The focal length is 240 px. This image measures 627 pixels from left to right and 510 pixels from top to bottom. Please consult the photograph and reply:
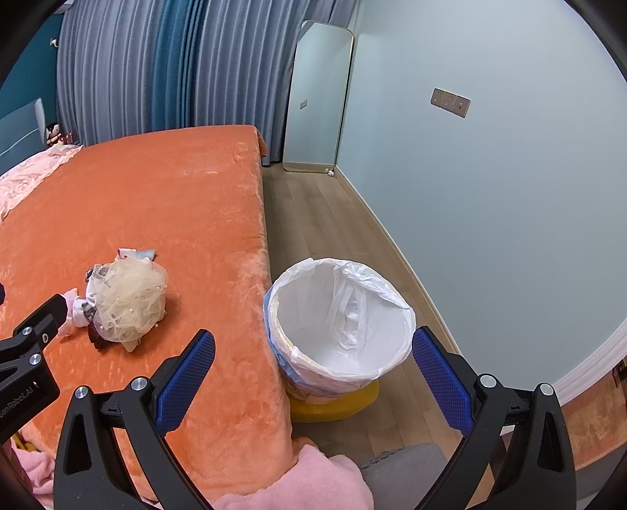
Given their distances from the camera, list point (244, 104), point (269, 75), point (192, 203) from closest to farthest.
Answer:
point (192, 203)
point (269, 75)
point (244, 104)

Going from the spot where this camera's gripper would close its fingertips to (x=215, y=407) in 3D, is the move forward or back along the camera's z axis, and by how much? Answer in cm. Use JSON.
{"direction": "forward", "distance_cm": 14.2}

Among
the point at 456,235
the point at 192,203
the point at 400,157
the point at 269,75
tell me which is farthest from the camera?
the point at 269,75

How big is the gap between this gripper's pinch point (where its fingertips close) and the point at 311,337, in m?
0.471

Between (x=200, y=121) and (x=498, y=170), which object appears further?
(x=200, y=121)

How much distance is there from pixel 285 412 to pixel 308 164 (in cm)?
214.3

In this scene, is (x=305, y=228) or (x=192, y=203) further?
(x=305, y=228)

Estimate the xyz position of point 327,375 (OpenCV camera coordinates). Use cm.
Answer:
(1.6, 15.3, 30.9)

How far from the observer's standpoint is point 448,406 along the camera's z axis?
7.2 cm

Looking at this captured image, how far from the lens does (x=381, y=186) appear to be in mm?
1468

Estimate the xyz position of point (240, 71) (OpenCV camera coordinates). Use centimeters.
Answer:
(-59.4, -152.8, 142.0)

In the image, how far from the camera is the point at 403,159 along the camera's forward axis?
3.982 ft

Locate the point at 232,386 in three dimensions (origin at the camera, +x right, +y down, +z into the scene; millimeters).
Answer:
(-117, 174, 300)

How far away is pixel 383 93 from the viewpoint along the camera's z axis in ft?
4.187

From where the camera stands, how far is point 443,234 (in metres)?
0.995

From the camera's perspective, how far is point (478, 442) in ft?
0.138

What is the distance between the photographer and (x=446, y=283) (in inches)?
38.93

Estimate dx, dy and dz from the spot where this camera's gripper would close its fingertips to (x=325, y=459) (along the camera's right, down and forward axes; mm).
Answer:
(13, 237, 128)

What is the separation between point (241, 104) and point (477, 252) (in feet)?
6.447

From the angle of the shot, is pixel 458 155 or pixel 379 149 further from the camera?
pixel 379 149

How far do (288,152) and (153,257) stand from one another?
1.865m

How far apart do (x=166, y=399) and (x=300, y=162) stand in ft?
7.493

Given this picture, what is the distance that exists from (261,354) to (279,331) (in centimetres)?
5.3

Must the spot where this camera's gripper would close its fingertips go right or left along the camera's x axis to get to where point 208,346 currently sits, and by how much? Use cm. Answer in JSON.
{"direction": "left", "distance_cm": 5.3}

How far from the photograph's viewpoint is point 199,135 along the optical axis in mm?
1129

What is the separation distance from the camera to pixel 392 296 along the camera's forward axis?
450 millimetres

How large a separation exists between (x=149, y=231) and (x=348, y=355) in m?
0.584
